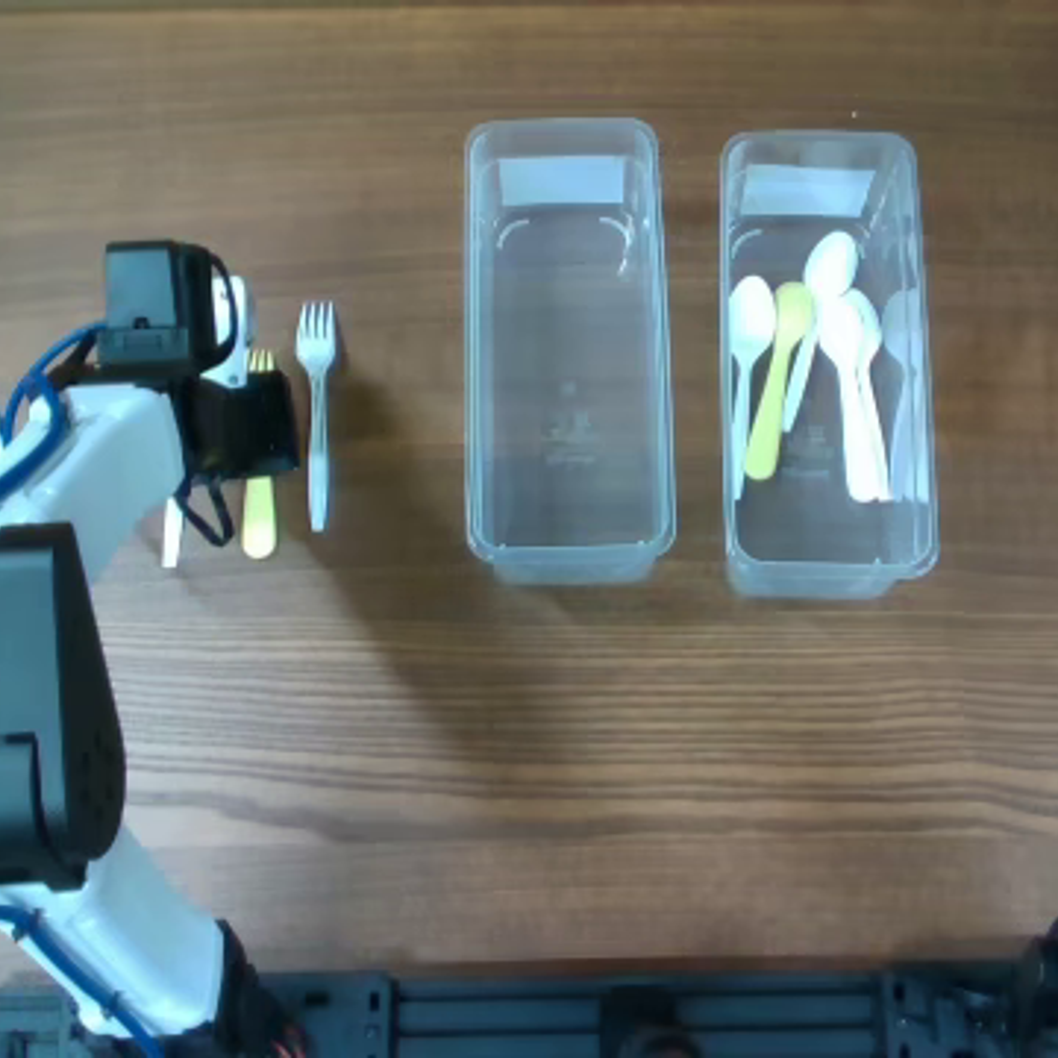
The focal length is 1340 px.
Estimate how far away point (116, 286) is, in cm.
73.0
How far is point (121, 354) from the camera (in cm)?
73.1
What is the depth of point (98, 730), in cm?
50.1
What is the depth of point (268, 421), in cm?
85.5
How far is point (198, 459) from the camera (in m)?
0.707
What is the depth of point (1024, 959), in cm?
73.6
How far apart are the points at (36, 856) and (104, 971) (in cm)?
13.4
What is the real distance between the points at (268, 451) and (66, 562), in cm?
38.1
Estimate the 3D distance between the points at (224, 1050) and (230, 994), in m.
0.028
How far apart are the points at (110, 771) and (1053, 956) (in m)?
0.490
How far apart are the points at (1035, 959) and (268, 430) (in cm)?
54.8
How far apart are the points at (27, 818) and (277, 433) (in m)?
0.417
